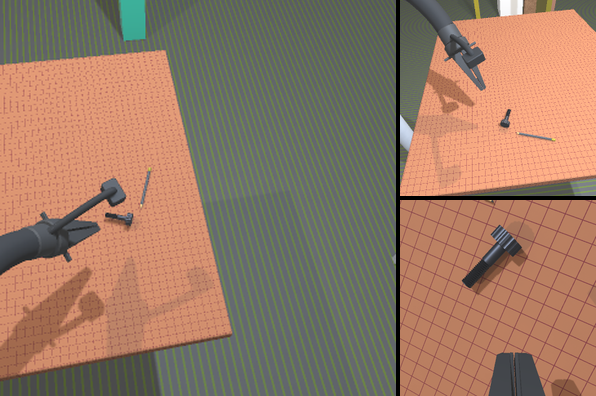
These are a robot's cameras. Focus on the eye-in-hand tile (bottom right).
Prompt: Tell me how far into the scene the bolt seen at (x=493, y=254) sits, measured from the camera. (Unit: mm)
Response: Approximately 218 mm.

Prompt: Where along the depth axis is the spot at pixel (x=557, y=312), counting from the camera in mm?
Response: Approximately 226 mm.

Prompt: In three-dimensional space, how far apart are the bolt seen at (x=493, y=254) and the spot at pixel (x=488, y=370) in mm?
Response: Approximately 116 mm.

